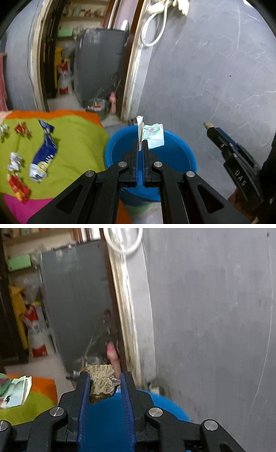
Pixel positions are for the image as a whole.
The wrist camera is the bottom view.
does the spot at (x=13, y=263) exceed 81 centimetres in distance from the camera Yes
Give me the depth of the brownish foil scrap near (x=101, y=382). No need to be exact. 12 centimetres
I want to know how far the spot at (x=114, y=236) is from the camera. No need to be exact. 72 centimetres
